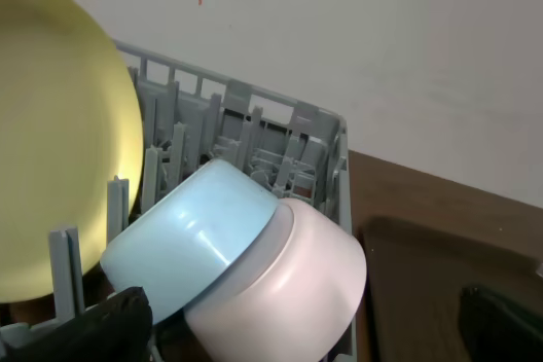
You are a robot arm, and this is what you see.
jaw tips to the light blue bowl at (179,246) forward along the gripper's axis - 7 centimeters
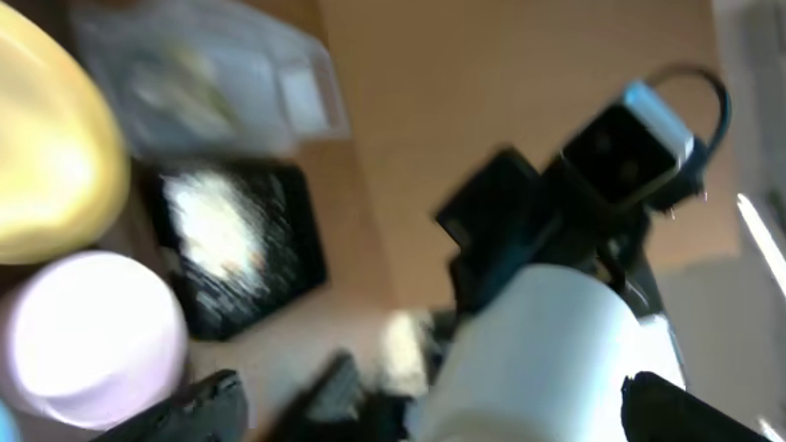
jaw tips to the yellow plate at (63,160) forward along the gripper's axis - 26 centimeters
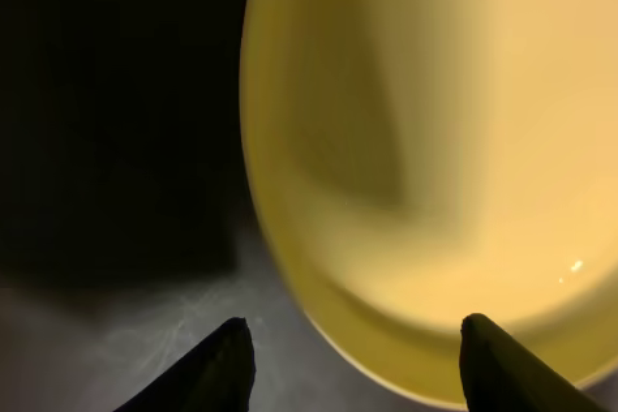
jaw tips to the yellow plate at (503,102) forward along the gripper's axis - 5 centimeters
